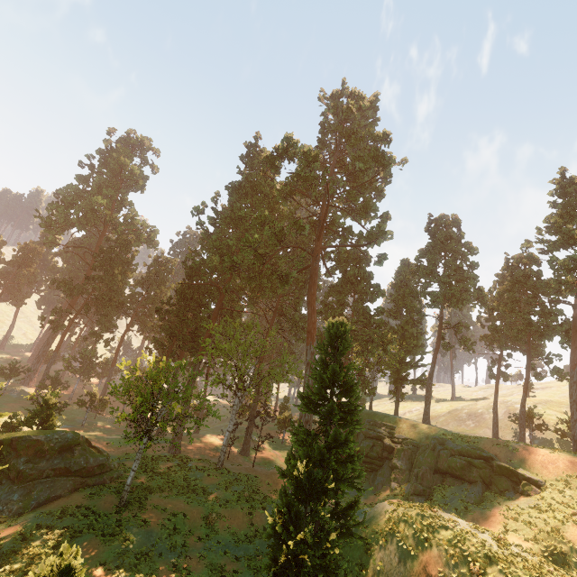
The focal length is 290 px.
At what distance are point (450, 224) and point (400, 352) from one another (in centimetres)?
2206

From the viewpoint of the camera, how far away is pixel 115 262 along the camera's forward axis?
51.8m

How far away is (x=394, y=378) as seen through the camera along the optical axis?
1960 inches

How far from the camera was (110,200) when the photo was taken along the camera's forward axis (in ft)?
177

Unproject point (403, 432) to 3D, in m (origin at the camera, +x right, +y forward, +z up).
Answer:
(13.78, 34.59, -17.24)

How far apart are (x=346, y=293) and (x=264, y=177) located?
19055 millimetres

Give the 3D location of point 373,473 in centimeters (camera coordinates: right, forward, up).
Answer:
(952, 3225, -2071)

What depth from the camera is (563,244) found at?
30953 millimetres

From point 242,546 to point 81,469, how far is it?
516 inches

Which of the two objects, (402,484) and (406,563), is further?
(402,484)

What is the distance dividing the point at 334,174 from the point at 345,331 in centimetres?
3137

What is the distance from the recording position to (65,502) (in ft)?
63.3

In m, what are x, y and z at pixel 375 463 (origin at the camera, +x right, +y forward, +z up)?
(9.70, 32.16, -19.54)

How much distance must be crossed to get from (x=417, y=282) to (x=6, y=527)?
4906cm

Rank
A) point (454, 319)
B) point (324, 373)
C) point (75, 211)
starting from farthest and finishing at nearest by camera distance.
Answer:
point (454, 319) → point (75, 211) → point (324, 373)

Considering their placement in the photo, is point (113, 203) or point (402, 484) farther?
point (113, 203)

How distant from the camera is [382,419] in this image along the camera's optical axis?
37500 millimetres

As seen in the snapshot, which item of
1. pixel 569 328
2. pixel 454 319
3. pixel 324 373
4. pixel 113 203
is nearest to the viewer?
pixel 324 373

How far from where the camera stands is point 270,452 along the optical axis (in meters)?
40.6

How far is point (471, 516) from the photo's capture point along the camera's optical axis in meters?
21.9

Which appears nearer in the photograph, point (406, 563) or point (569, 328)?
point (406, 563)

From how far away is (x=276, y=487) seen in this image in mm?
29969

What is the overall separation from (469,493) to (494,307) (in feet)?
72.5
